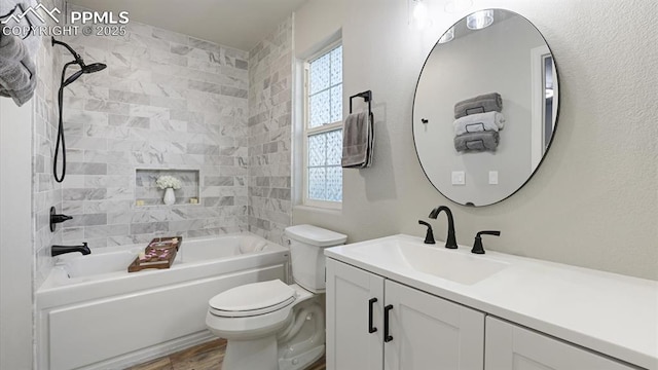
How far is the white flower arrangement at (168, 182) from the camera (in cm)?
290.6
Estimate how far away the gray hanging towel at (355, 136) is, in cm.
180.9
